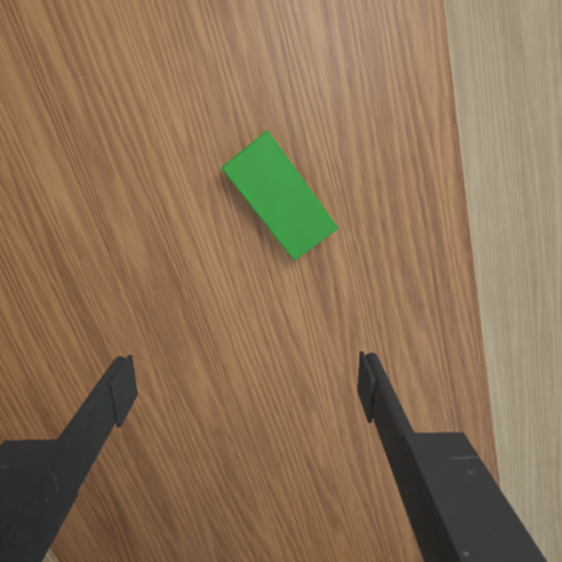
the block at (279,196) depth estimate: 31.1 centimeters.
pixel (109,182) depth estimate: 33.4 centimeters.
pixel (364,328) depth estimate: 38.6 centimeters.
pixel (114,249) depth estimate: 35.3 centimeters.
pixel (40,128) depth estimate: 31.9 centimeters.
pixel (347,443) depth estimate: 43.1 centimeters.
